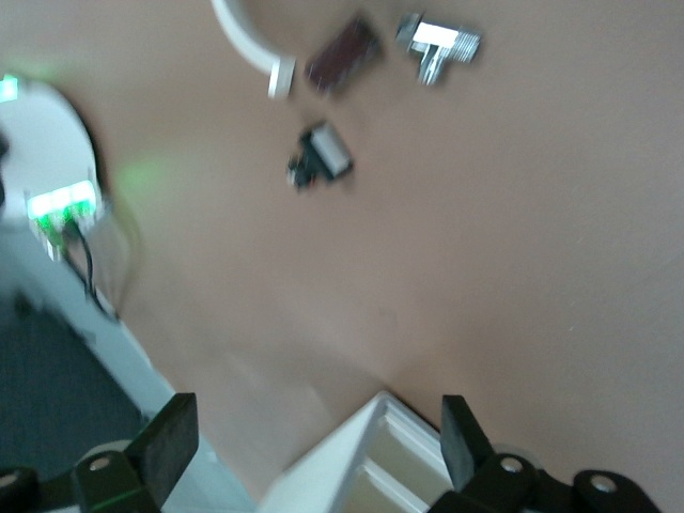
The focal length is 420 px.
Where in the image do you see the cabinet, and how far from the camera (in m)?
[369, 461], 0.430 m

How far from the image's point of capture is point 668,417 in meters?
0.359

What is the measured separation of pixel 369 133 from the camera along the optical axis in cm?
36.2

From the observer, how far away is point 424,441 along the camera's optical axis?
0.478 metres

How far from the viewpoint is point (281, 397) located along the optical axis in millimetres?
605

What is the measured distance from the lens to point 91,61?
469 millimetres

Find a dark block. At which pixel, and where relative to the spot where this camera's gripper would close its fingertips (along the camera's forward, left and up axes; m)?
[343, 56], offset (0.154, -0.009, 0.221)

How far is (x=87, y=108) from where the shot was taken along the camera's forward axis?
507 millimetres

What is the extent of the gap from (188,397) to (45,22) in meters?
0.545

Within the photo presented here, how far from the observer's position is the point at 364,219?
0.405m

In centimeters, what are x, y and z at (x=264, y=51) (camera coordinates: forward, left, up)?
(35.1, 6.9, 17.8)

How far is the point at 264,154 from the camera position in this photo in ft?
1.387

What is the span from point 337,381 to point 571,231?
333mm

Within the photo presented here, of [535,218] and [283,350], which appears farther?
[283,350]

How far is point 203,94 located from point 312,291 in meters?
0.239

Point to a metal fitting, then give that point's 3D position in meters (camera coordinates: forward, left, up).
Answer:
(438, 43), at (0.291, -0.066, 0.154)

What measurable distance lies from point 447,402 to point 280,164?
13.00 inches

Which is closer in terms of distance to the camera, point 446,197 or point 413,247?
point 446,197

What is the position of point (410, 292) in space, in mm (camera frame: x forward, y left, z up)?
(420, -66, -32)

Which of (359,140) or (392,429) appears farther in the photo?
(392,429)
